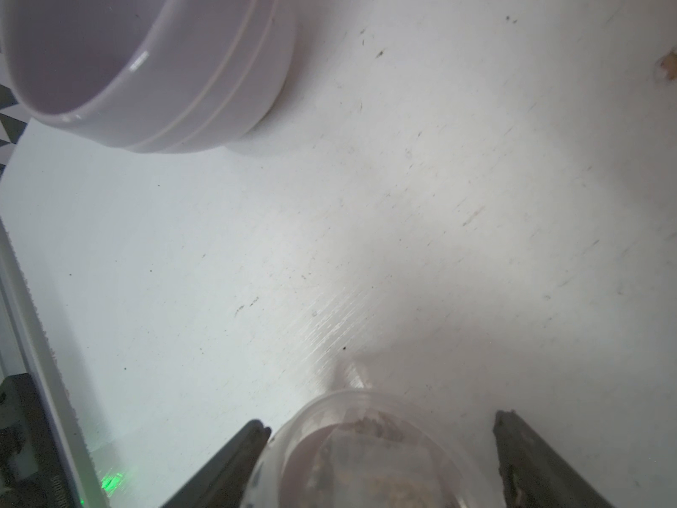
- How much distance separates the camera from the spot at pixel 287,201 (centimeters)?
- approximately 13.4 centimeters
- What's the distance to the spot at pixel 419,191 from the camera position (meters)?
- approximately 0.109 meters
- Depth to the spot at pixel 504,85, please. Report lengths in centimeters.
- approximately 10.0 centimeters
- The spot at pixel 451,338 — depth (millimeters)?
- approximately 100 millimeters
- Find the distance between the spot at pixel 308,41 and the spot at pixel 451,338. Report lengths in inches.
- approximately 5.4 inches
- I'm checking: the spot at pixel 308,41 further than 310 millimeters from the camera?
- no
